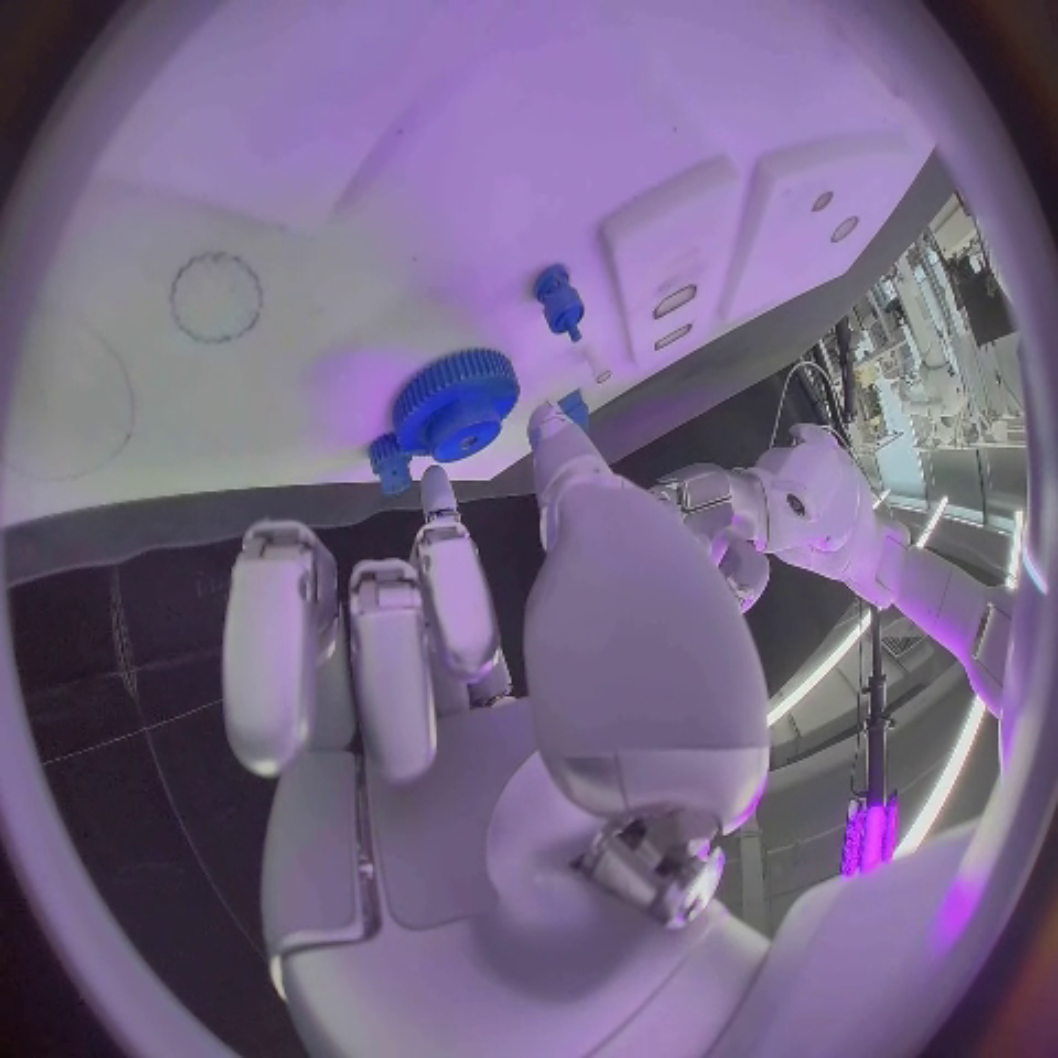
How much is the width of the blue gear @ column 457, row 406 in meters? Round it. Use a full sentence.
Answer: Side to side, the width of the blue gear @ column 457, row 406 is about 0.05 meters.
